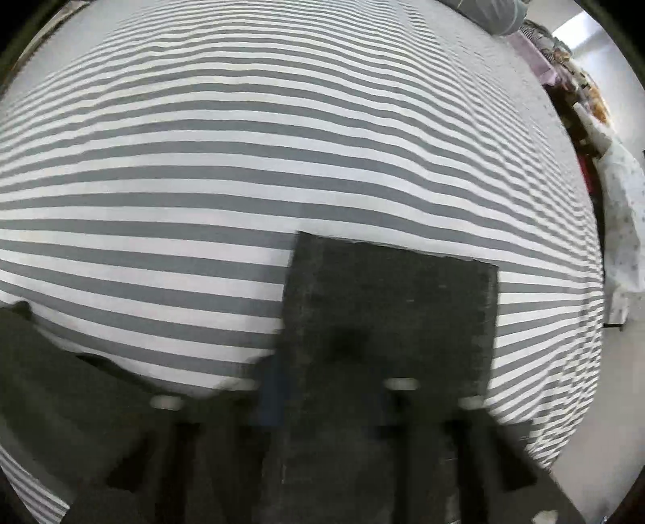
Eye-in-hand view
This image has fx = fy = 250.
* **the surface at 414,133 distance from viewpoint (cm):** 14.9
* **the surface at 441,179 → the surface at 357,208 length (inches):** 2.9
